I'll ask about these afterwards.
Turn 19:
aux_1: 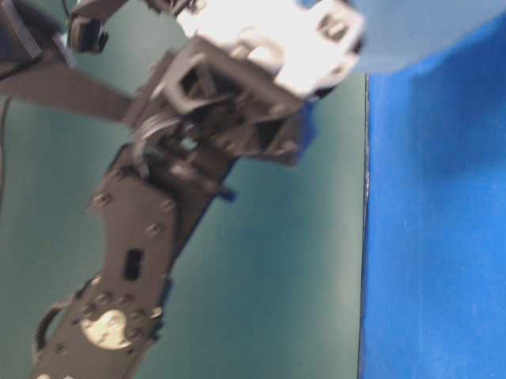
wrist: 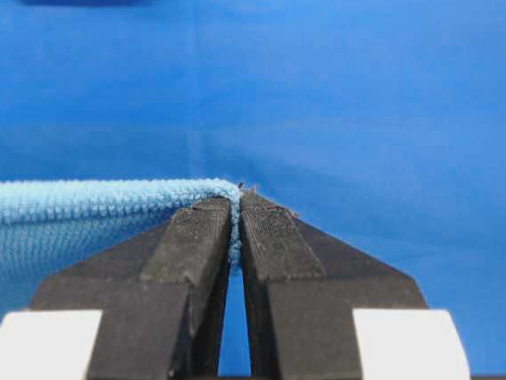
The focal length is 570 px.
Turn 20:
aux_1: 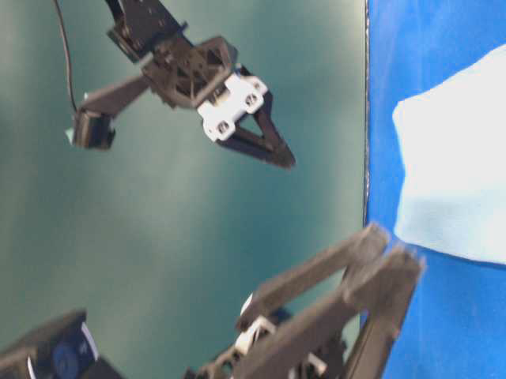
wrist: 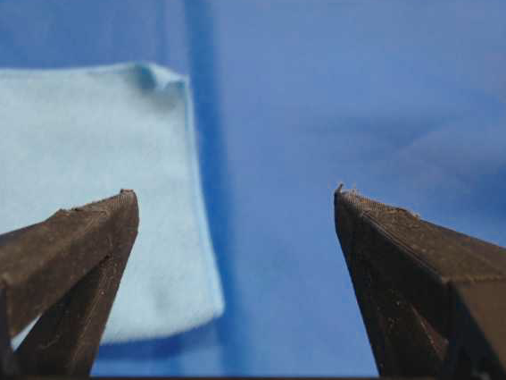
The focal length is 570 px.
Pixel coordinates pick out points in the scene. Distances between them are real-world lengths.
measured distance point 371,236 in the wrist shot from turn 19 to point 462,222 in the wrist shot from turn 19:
22 centimetres
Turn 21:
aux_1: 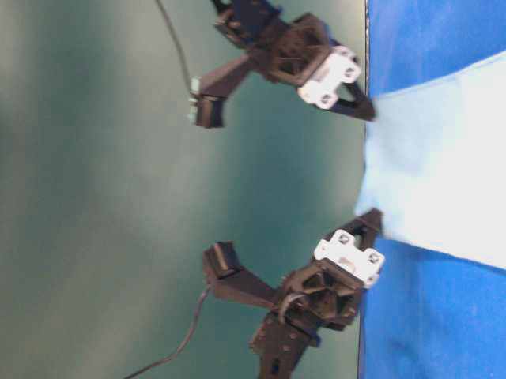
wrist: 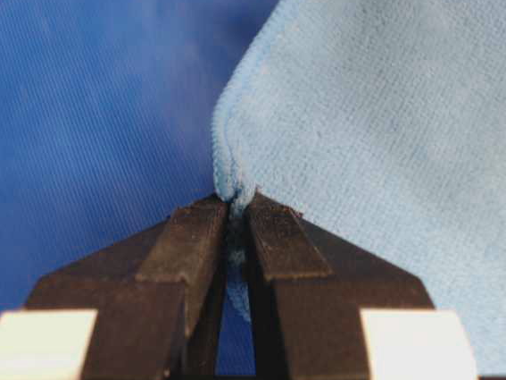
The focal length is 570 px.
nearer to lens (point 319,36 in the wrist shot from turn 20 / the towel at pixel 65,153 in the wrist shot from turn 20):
the towel at pixel 65,153 in the wrist shot from turn 20
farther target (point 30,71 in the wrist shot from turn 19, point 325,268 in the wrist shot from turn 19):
point 30,71 in the wrist shot from turn 19
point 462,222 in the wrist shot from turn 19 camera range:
32 centimetres
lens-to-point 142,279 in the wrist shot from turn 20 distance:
28 centimetres
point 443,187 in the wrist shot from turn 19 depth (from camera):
32 centimetres
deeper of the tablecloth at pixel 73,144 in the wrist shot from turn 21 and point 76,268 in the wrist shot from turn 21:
the tablecloth at pixel 73,144 in the wrist shot from turn 21
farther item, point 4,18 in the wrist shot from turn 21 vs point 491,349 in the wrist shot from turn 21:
point 4,18 in the wrist shot from turn 21
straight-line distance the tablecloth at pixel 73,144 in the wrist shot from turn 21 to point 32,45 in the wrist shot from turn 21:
4 centimetres
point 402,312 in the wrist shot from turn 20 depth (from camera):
13 centimetres
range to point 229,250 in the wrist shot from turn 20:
29 centimetres
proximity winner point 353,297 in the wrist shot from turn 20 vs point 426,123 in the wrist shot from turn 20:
point 353,297 in the wrist shot from turn 20
